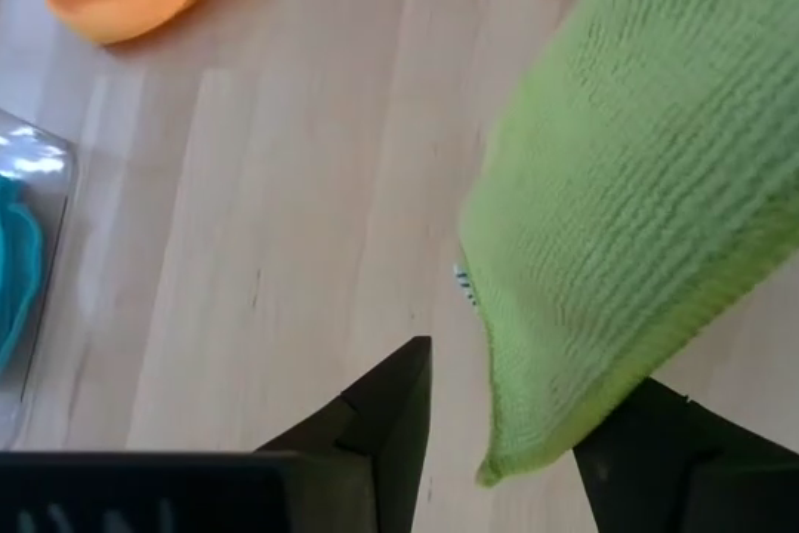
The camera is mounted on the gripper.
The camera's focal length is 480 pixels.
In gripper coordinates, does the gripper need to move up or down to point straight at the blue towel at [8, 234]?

Down

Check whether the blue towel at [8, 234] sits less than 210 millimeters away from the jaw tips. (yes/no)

No

